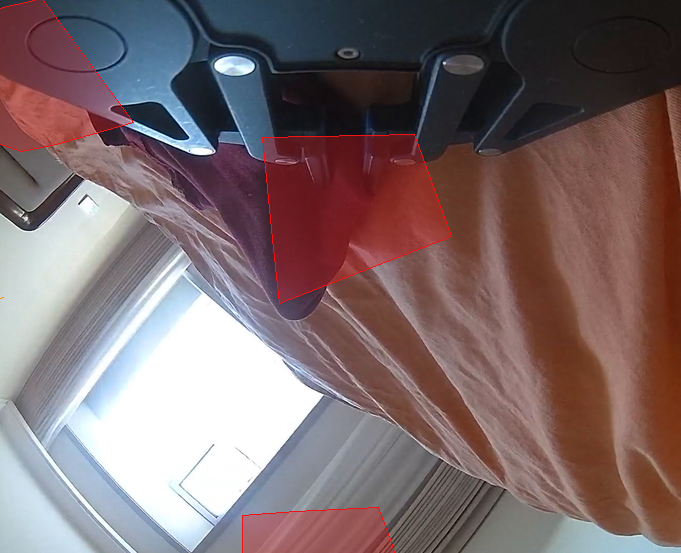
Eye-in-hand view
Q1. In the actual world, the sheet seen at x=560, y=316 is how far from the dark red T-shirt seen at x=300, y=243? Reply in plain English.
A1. A string stretched from the sheet seen at x=560, y=316 to the dark red T-shirt seen at x=300, y=243 would measure 0.12 m.

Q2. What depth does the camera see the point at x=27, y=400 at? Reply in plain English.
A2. The range from the camera to the point at x=27, y=400 is 2.19 m.

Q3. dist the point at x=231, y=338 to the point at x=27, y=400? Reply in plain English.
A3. The distance separating the point at x=231, y=338 and the point at x=27, y=400 is roughly 1.83 m.

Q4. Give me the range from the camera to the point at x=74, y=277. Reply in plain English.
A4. The point at x=74, y=277 has a depth from the camera of 2.26 m.

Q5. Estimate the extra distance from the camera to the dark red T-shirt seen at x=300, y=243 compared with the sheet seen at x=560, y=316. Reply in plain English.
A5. The distance from the camera to the dark red T-shirt seen at x=300, y=243 exceeds that to the sheet seen at x=560, y=316 by 0.06 m.

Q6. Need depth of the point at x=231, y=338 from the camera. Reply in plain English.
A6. From the viewpoint of this photo, the point at x=231, y=338 is 2.95 m away.

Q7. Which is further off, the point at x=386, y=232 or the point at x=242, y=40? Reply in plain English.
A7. Seen from the camera, of the point at x=386, y=232 and the point at x=242, y=40 the further one is the point at x=386, y=232.

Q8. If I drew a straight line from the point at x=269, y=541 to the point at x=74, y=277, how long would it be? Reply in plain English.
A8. As the crow flies, the point at x=269, y=541 to the point at x=74, y=277 is 2.21 m.

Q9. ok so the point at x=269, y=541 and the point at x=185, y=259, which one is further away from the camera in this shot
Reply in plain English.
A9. Ranking the point at x=269, y=541 and the point at x=185, y=259 by depth, the farther comes out as the point at x=185, y=259.

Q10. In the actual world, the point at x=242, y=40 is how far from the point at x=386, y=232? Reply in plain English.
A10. distance from the point at x=242, y=40 to the point at x=386, y=232 is roughly 0.12 m

